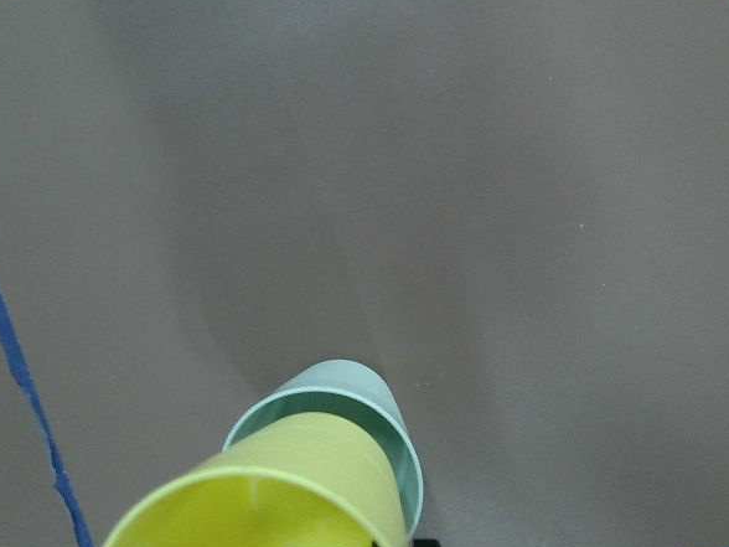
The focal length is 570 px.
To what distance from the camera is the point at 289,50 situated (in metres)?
0.285

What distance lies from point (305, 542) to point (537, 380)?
0.154 meters

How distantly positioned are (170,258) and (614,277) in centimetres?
22.6

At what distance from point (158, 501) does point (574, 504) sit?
0.757 ft

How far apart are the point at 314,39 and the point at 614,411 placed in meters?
0.242

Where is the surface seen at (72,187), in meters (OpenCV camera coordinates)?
(-0.152, -0.045, 0.296)

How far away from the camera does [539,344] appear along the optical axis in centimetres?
29.3

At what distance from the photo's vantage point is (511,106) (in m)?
0.282

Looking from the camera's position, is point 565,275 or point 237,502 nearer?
point 237,502

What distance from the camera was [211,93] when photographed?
0.288 m

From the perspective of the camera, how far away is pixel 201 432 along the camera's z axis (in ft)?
1.000

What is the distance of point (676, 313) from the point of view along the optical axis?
0.945 feet

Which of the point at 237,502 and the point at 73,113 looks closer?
the point at 237,502

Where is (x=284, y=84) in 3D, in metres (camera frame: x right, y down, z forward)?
(-0.040, -0.095, 0.286)

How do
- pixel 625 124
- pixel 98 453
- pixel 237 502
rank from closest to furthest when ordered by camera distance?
1. pixel 237 502
2. pixel 625 124
3. pixel 98 453

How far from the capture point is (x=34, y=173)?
296mm

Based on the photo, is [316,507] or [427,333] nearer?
[316,507]

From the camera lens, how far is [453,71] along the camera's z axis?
282 mm

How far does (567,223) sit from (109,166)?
9.26 inches

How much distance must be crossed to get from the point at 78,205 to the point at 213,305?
8.8 cm

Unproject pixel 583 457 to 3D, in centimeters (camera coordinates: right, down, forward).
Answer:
(11.2, 9.4, 29.7)

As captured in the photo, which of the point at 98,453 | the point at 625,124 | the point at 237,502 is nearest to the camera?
the point at 237,502

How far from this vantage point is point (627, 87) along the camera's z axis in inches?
10.95
